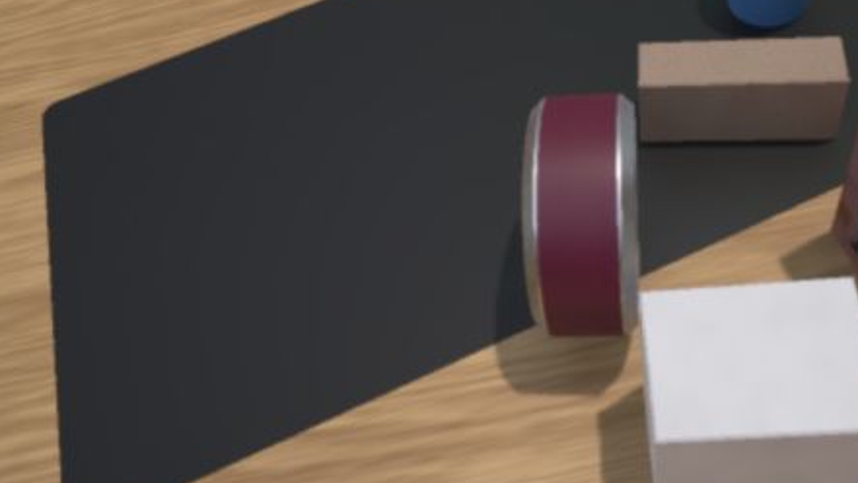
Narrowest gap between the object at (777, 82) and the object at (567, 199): 26 millimetres
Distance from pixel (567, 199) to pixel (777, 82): 123 millimetres
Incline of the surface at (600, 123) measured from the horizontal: 10°
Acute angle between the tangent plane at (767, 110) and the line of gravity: 0°
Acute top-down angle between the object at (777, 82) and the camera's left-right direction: 9°
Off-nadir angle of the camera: 36°
